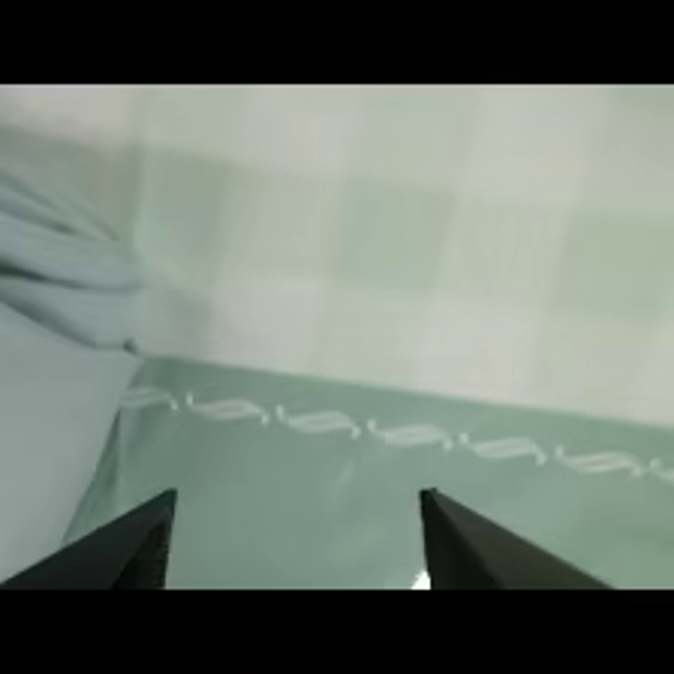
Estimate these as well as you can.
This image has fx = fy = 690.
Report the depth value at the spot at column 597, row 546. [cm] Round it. 27 centimetres.
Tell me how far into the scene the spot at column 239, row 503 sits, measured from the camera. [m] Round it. Somewhere near 0.28 metres.
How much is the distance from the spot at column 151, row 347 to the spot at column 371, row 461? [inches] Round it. ~4 inches
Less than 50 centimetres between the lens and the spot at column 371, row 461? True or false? true
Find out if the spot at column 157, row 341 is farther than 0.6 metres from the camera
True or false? false
